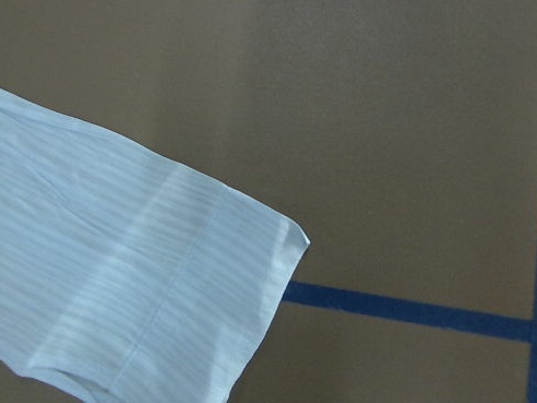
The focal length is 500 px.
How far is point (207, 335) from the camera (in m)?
0.234
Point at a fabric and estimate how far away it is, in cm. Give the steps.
Location: (114, 272)
Edge pixels: (4, 360), (107, 130)
Span in the image = sqrt((107 - 4)**2 + (360 - 130)**2) = 252 px
True span ~ 12.0 cm
Depth = focal length * true span / span in the image = 500 * 12.0 / 252 = 23.8 cm
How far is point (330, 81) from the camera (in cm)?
25.0
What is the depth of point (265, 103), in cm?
25.1
